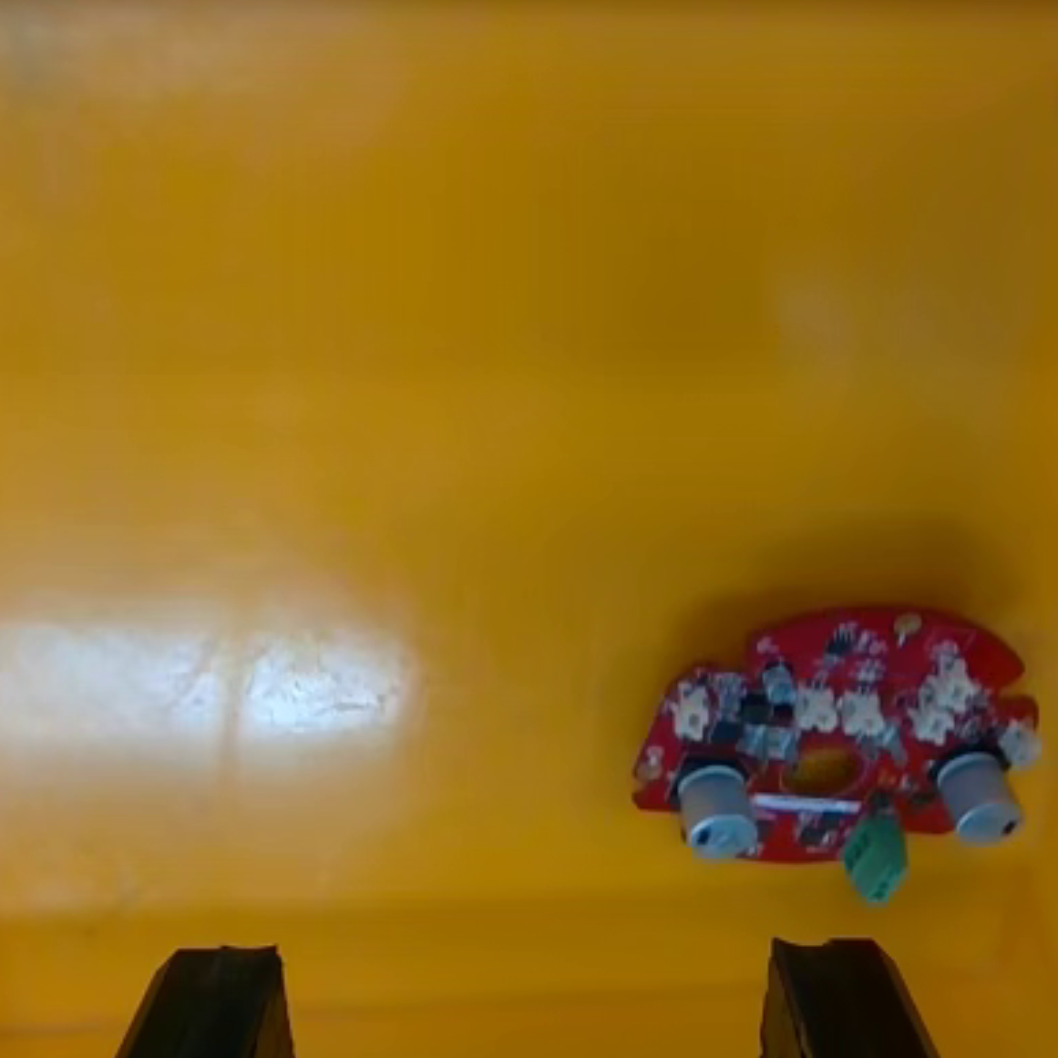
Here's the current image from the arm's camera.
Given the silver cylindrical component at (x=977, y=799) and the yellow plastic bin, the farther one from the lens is the silver cylindrical component.
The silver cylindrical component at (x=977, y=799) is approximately 15 mm in width.
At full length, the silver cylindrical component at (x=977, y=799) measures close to 22 mm.
